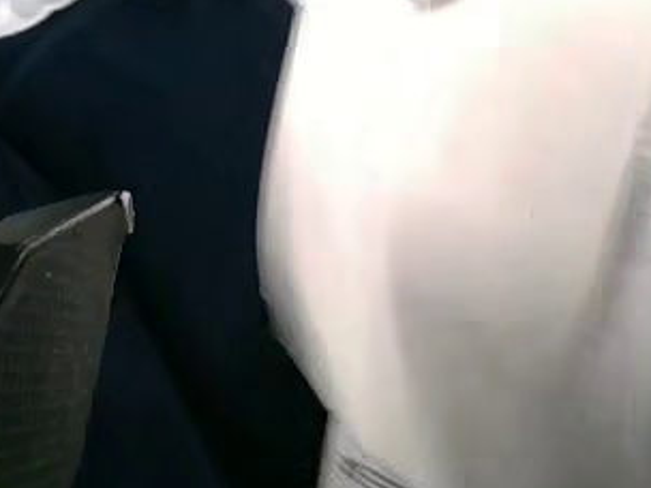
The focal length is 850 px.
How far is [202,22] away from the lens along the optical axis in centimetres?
15.9

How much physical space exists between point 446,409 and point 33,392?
0.044 metres

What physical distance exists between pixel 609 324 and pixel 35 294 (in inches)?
2.09

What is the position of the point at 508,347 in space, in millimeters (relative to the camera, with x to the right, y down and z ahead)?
(19, 11, 90)

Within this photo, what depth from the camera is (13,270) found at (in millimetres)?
72

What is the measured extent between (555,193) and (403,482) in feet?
0.126

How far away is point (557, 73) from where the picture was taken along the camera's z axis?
8.9cm

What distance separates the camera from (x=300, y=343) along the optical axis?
118 mm

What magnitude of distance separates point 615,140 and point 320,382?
2.06 inches

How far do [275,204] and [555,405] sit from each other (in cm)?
5.3

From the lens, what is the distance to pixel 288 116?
0.402ft

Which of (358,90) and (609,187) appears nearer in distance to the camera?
(609,187)

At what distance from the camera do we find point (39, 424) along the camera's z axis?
76 millimetres

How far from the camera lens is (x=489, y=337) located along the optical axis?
9.2 cm

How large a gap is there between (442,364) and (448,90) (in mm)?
32

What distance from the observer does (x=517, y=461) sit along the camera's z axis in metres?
0.088

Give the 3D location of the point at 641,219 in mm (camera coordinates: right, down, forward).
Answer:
(30, -2, 81)

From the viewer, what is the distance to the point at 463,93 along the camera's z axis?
0.325 ft

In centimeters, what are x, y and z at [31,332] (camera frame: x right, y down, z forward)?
(-2.5, 0.7, 7.4)
